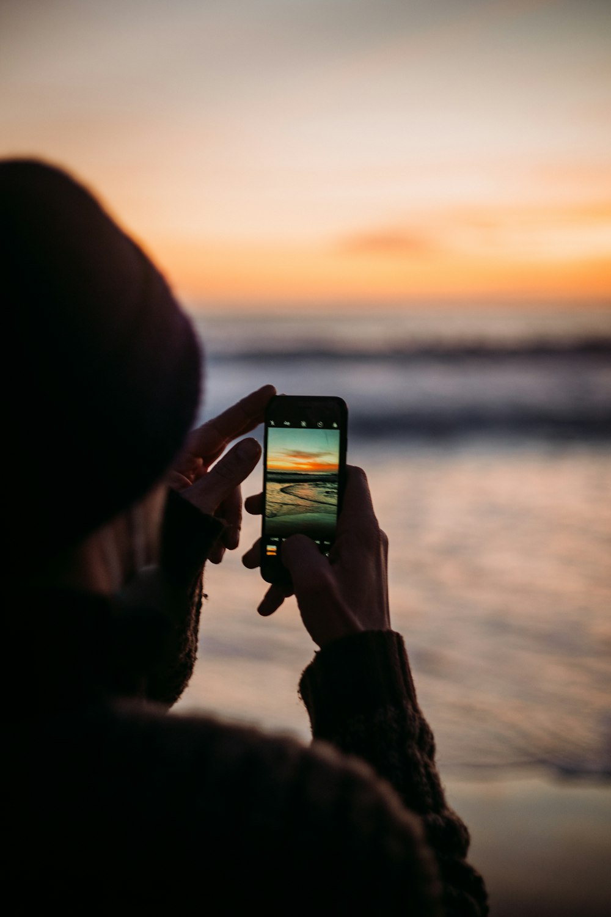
The estimated depth of the black smartphone from the camera is 0.714 metres.
From the lens, the point at (94, 633) is about 0.411 metres away.
In camera coordinates, the point at (349, 683) has a depth of 0.523 metres.
A straight line from the black smartphone near (301, 474) to the point at (316, 586) would be 0.150 metres long.
In camera coordinates, the point at (316, 586) has a depth of 0.577 metres.
The point at (100, 723) is at a depth of 0.405 metres.
